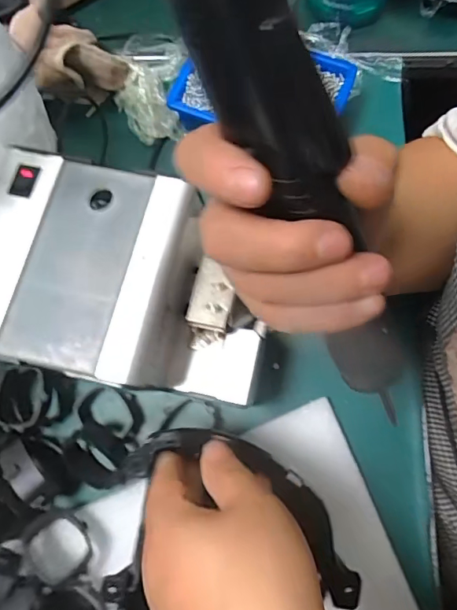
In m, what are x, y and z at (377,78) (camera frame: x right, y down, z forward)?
(0.147, -0.225, 0.426)

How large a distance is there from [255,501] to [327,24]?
435 mm

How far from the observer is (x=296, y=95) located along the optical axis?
143 mm

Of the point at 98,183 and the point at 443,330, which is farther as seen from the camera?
the point at 443,330

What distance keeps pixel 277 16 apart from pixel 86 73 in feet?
1.09

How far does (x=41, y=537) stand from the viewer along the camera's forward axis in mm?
388

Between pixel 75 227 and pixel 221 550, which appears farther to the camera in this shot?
pixel 75 227

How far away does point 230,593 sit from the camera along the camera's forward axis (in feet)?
0.68

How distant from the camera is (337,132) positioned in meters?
0.15

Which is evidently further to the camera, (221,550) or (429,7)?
(429,7)

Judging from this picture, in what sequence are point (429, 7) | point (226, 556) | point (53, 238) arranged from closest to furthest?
point (226, 556) → point (53, 238) → point (429, 7)

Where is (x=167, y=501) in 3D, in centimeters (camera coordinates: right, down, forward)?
(-2.9, 9.6, 25.9)

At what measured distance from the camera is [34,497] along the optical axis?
0.36 m

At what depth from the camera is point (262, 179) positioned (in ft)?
0.47

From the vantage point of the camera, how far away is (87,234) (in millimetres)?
279

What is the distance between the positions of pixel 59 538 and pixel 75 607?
0.04 m

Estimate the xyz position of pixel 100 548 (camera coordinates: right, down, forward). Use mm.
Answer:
(-89, 170, 378)

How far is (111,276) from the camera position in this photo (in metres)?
0.27

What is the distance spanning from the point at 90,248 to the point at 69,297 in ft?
0.10

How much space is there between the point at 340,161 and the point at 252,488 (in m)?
0.17

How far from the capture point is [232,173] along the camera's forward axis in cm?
14.8

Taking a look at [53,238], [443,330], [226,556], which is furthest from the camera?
[443,330]

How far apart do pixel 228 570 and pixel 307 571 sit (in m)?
0.04
